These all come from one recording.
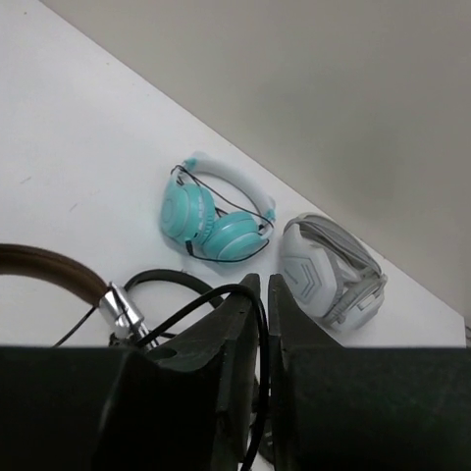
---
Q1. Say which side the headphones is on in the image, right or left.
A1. right

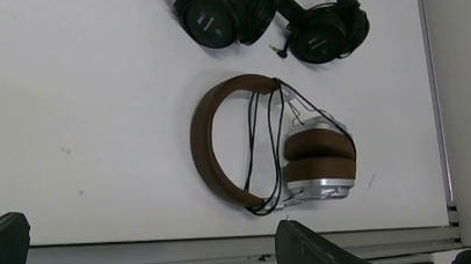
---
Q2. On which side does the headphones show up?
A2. right

